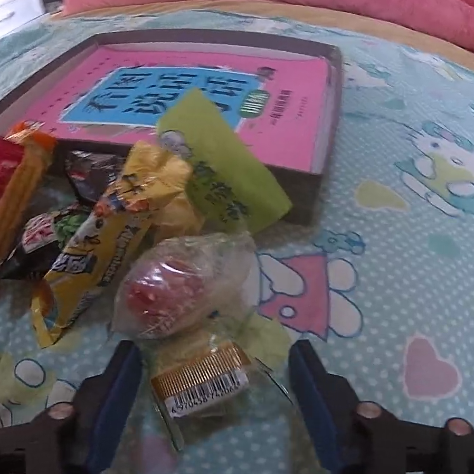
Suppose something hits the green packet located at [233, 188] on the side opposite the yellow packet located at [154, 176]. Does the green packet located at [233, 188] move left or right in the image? Left.
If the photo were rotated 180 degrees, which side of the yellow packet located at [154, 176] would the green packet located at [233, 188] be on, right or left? Left.
